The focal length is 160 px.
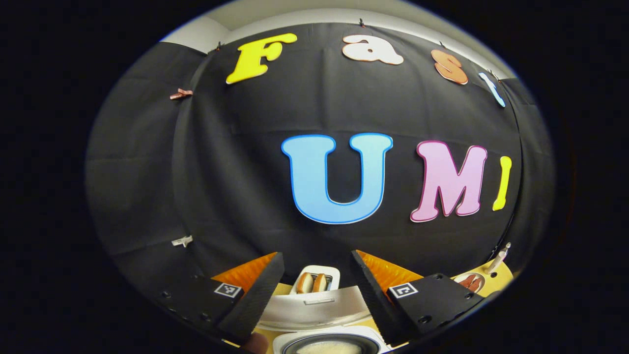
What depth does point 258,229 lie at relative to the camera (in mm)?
501

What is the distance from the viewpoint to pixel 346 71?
398mm

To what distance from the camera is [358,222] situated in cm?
45.9

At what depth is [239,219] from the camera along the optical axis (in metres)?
0.50

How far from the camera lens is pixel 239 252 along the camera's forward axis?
51.3cm

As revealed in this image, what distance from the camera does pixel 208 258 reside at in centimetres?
48.7

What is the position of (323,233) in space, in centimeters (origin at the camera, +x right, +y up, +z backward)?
(2.3, -19.2, -47.9)

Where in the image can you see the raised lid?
[314, 309]

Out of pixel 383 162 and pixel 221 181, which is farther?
pixel 221 181

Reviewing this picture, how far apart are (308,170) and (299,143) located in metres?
0.10

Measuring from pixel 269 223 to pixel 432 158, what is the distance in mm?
591

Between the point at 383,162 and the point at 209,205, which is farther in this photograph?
the point at 209,205

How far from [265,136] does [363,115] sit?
1.062ft

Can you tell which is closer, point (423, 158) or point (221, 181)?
point (423, 158)

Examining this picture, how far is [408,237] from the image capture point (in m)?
0.43

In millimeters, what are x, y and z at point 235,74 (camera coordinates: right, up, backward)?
(-337, 501, -443)

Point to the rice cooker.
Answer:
(319, 337)

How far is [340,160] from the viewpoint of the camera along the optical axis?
0.46m

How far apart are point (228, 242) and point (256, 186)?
11.64 inches
